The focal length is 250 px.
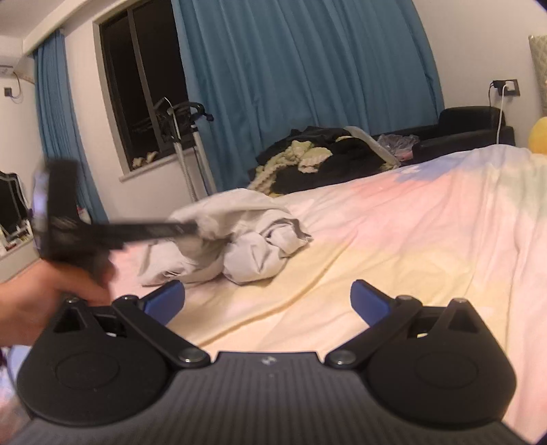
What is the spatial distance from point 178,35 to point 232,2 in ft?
1.353

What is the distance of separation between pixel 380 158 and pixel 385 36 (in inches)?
38.12

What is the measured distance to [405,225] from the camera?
1.131 feet

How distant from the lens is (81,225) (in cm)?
17.3

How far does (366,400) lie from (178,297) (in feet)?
0.338

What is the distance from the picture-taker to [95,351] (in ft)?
0.162

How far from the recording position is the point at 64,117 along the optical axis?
139.4cm

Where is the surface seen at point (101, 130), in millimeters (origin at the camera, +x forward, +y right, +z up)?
(1541, -1257, 688)

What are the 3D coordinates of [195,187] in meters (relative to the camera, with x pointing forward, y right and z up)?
(1.353, -0.394, 0.184)

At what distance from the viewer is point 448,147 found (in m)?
0.804

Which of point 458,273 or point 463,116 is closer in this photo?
point 458,273

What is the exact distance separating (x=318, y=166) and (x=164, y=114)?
0.834 meters

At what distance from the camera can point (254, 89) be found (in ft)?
4.678

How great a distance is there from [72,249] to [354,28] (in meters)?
1.812

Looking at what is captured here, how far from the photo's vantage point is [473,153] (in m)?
0.513

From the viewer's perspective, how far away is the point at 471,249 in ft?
0.794

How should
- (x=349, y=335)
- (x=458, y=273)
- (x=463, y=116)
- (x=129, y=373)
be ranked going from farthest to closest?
(x=463, y=116)
(x=458, y=273)
(x=349, y=335)
(x=129, y=373)

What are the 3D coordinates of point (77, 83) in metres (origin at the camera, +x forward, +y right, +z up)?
(1.391, -1.535, 1.110)

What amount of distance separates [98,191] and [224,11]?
1600 millimetres

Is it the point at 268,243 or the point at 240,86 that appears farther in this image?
the point at 240,86

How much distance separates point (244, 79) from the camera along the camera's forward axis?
4.520 feet

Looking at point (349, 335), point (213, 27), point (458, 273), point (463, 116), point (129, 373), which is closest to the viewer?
point (129, 373)
